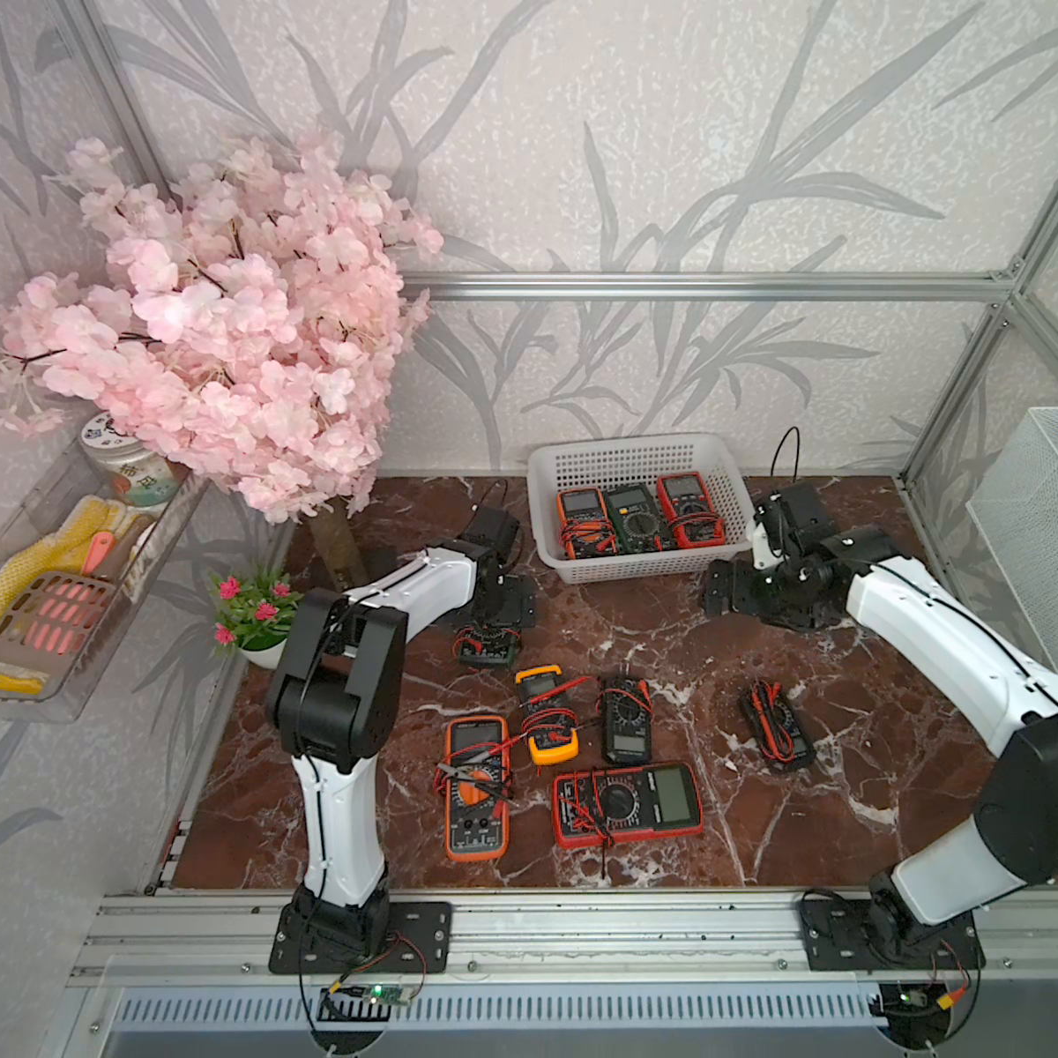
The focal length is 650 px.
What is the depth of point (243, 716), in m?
0.93
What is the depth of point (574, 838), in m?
0.80
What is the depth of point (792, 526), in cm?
68.1
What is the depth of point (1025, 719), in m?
0.45
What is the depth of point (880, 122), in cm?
82.3
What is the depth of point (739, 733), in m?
0.92
